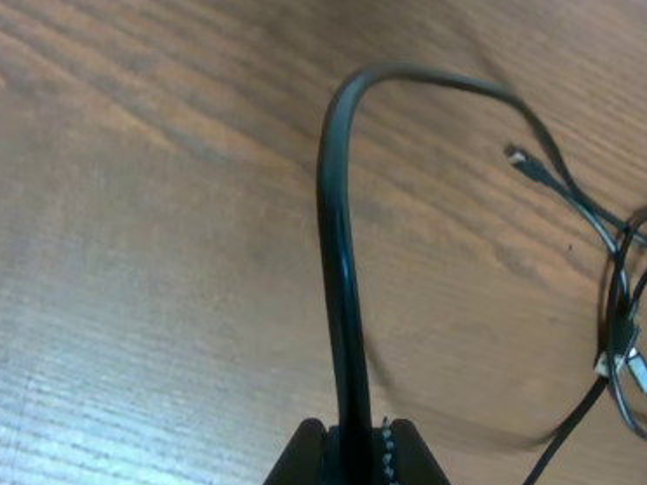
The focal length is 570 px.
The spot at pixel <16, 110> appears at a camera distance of 24.7cm.
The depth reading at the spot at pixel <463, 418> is 29.0cm.
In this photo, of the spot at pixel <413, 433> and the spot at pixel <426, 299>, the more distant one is the spot at pixel <426, 299>.
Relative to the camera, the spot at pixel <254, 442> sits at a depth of 26.5cm.
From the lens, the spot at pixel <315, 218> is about 27.5cm away.
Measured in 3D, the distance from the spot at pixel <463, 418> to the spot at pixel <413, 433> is 22.2cm.
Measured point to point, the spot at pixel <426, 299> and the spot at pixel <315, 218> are 7.1cm apart.
